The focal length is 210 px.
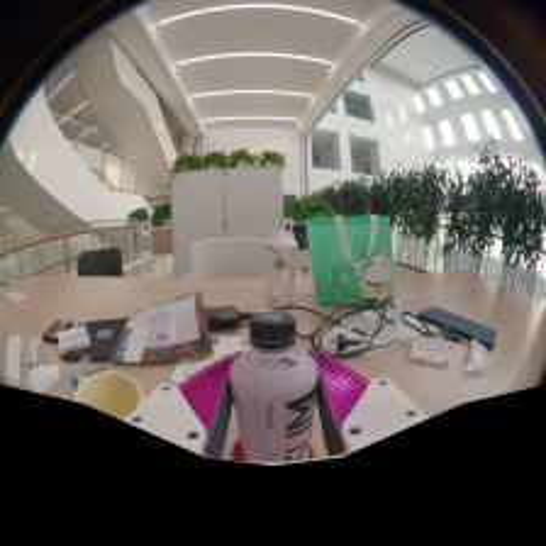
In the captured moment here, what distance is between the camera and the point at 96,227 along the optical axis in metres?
3.023

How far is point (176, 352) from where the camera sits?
330 mm

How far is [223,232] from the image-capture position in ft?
9.527

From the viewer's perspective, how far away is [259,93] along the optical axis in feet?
15.001

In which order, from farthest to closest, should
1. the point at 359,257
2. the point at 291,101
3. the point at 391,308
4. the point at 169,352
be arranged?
the point at 291,101 → the point at 359,257 → the point at 391,308 → the point at 169,352

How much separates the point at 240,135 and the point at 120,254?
6535mm

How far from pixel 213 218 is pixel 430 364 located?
2.958m

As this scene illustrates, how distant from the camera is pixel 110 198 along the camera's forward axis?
342.4 cm

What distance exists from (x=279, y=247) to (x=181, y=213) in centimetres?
274.6

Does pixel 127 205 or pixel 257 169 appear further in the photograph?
pixel 127 205

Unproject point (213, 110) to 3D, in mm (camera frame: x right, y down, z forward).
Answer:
(-2060, -5427, 5397)

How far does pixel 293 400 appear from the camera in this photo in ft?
0.306

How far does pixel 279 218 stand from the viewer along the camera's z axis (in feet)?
9.632

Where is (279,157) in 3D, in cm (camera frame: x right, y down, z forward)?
(7.0, -169.7, 283.5)

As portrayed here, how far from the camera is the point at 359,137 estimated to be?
17.222ft

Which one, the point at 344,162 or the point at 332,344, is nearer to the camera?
the point at 332,344

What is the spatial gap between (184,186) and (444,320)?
3.184 meters
